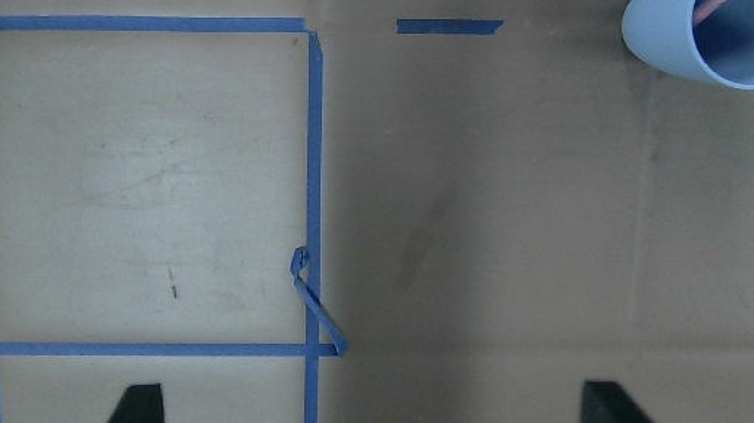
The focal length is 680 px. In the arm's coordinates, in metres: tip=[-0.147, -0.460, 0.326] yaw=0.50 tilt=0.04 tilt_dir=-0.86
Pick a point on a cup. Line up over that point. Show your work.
Cup: pixel (738, 50)
Going straight down, the gripper lands at: (336, 158)
Error right in the picture ≈ 0.252 m
Error up in the picture ≈ 0.074 m
Picture right, in the arm's axes = (cos(yaw), sin(yaw)) = (cos(0.50), sin(0.50)) = (0.878, 0.479)
Picture up, in the arm's axes = (-sin(yaw), cos(yaw)) = (-0.479, 0.878)
Move = error right · picture right + error up · picture up = 0.252 · (0.878, 0.479) + 0.074 · (-0.479, 0.878) = (0.186, 0.186) m
Goal = tip + move = (-0.147, -0.460) + (0.186, 0.186) = (0.039, -0.274) m
Distance to move = √(0.186² + 0.186²) = 0.263 m
Lined up before moving (within 0.02 m)? 0.263 ≥ 0.02, so no
